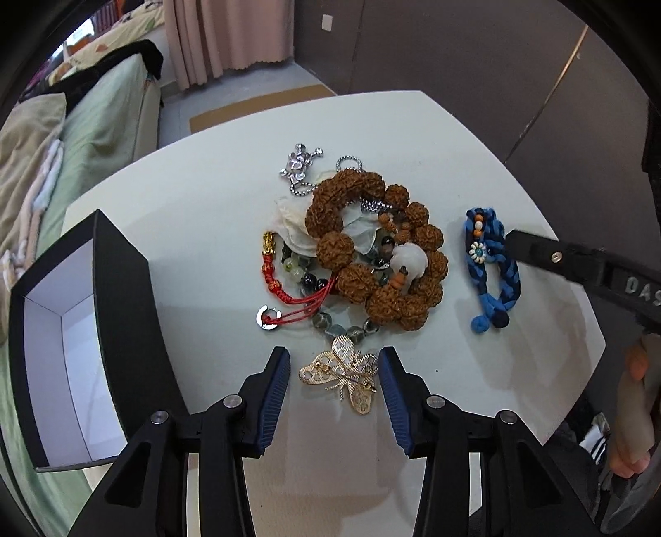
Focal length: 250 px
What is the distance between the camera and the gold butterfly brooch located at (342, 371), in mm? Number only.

122

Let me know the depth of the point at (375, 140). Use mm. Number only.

191

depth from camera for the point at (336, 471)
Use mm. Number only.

104

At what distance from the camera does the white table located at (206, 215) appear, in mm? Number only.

152

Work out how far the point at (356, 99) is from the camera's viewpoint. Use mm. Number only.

217

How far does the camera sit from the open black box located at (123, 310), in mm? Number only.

87

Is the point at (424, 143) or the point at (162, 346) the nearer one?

point at (162, 346)

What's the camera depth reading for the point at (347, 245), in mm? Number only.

117

